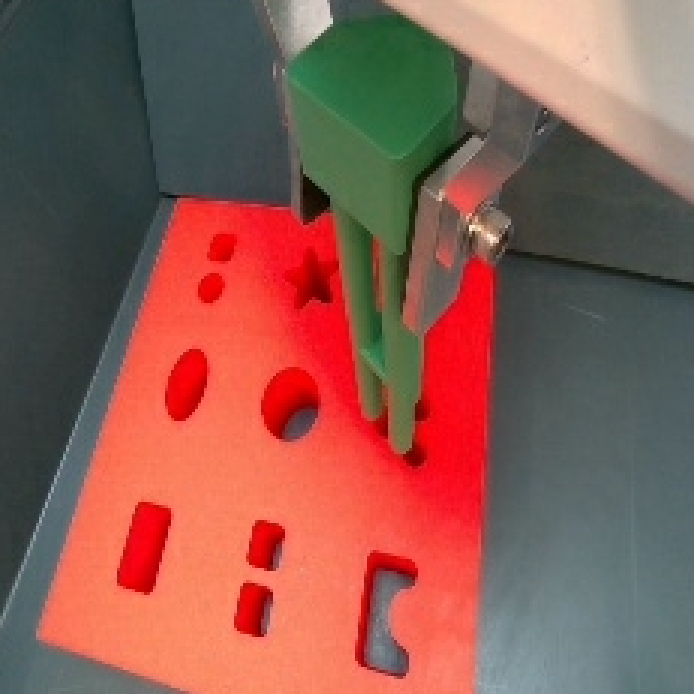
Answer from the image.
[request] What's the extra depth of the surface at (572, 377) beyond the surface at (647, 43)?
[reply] The surface at (572, 377) is more remote from the camera than the surface at (647, 43) by 0.252 m.
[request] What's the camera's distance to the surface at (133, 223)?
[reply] The image puts the surface at (133, 223) at a depth of 0.392 m.
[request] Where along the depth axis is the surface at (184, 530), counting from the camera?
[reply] The camera is separated from the surface at (184, 530) by 0.262 m.
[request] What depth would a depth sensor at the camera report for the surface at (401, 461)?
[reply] From where the picture was taken, the surface at (401, 461) is about 0.262 m away.
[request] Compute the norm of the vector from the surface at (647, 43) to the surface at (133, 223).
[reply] Between the surface at (647, 43) and the surface at (133, 223), the distance is 0.396 m.
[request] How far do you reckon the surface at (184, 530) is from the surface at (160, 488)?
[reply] The surface at (160, 488) lies at a distance from the surface at (184, 530) of about 0.025 m.
